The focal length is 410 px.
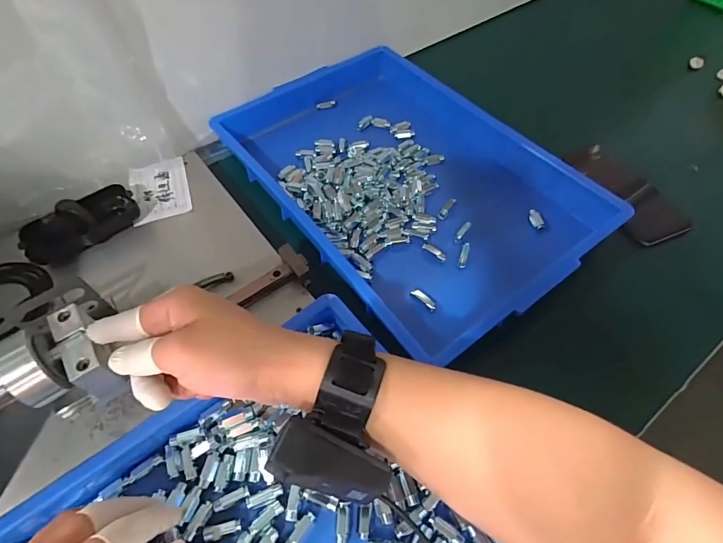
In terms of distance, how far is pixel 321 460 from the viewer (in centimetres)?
23.8

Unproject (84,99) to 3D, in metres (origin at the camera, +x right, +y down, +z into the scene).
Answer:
(-0.282, -0.175, 0.419)

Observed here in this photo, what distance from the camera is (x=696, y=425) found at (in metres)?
1.21

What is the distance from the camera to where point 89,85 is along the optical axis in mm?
415

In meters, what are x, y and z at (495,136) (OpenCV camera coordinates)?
(0.167, -0.169, 0.513)

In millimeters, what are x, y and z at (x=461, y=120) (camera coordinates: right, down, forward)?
(133, -201, 547)

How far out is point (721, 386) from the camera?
1.18m

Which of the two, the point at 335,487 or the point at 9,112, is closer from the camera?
the point at 335,487

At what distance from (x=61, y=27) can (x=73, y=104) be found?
69 millimetres

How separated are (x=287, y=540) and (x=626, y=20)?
93.6 centimetres

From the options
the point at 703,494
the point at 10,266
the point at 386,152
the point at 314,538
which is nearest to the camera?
the point at 703,494

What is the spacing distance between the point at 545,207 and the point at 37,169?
0.56 m

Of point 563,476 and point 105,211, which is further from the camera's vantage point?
point 105,211

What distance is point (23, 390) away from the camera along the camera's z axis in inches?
10.76

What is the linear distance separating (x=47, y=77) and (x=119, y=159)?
0.324 ft

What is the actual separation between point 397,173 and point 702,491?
401mm

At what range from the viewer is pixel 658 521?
219mm

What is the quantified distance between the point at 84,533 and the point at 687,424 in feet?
5.03

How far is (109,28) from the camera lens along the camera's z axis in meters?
0.40

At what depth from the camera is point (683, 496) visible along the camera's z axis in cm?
22.4

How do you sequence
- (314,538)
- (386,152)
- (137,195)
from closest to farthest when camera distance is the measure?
(314,538) → (137,195) → (386,152)

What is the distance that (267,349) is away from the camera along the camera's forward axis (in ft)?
0.83
